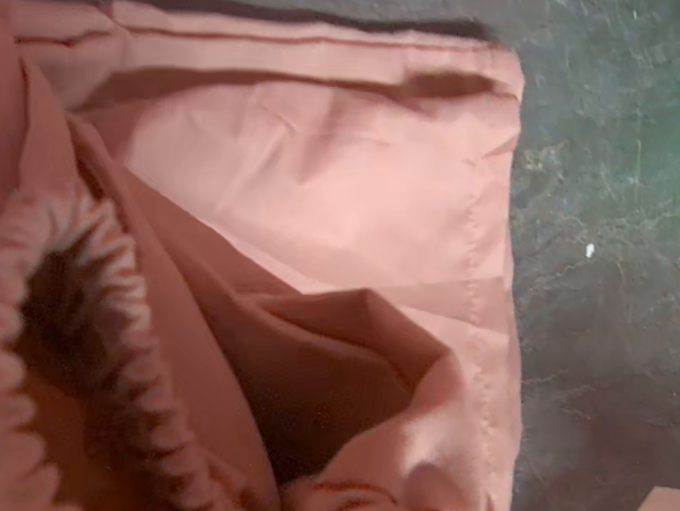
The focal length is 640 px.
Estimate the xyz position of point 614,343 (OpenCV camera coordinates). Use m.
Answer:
(0.162, 0.052, 0.396)

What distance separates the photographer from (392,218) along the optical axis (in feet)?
1.037

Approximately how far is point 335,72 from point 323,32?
0.017m

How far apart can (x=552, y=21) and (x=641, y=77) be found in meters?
0.071

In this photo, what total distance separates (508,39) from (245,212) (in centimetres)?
17.8

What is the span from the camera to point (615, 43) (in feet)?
1.339

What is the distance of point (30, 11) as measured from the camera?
25.9cm

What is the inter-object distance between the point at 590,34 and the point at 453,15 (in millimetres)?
93

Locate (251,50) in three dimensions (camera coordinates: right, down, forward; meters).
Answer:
(-0.041, -0.082, 0.302)

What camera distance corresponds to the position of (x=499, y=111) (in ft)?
1.145

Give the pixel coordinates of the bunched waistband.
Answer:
[94,419]

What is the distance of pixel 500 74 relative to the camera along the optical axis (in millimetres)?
361

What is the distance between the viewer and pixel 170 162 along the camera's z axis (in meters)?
0.271

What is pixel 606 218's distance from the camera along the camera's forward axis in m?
0.398

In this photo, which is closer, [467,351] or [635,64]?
[467,351]

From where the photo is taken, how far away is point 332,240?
1.004 ft

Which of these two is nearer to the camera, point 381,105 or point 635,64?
point 381,105
